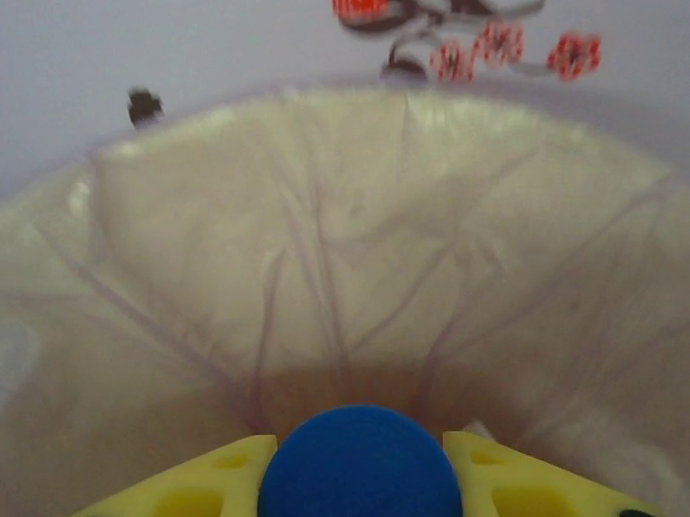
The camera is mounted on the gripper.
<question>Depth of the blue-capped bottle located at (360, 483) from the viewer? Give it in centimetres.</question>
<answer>Roughly 6.4 cm.</answer>
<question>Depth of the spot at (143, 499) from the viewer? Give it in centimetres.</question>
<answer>Roughly 6.5 cm.</answer>
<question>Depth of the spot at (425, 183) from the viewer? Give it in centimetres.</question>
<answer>Roughly 17.9 cm.</answer>
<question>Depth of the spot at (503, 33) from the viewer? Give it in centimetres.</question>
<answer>Roughly 21.6 cm.</answer>
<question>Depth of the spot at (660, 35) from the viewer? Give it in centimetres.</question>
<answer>Roughly 19.8 cm.</answer>
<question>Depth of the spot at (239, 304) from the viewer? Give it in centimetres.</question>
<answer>Roughly 23.5 cm.</answer>
